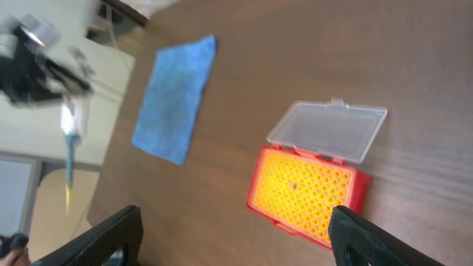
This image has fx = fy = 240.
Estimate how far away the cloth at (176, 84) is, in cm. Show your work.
Actual size ≈ 30.6 cm
Opposite edges: (157, 155), (188, 43)
Size in the image = √((188 − 157)² + (155 − 43)²) = 116 px
Depth = focal length × actual size / size in the image = 240 × 30.6 / 116 = 63.3 cm
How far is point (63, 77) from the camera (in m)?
0.391
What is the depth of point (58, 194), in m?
1.429
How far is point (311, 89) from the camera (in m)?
0.359
